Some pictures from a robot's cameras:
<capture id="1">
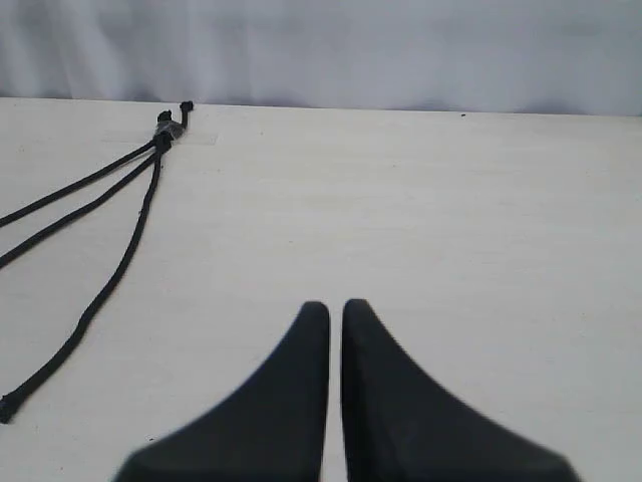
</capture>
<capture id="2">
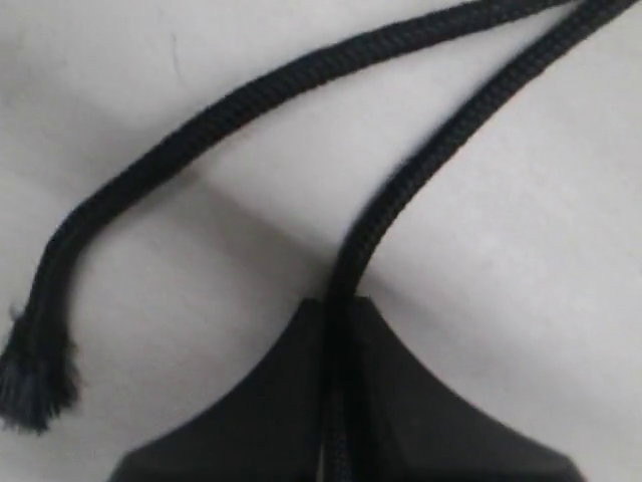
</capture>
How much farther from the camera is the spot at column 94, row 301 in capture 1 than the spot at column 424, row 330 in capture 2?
25.6 cm.
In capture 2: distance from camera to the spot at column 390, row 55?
10.8 cm.
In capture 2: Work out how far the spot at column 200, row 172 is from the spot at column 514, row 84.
7.3 cm.
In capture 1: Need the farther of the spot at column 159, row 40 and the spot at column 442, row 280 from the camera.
The spot at column 159, row 40.
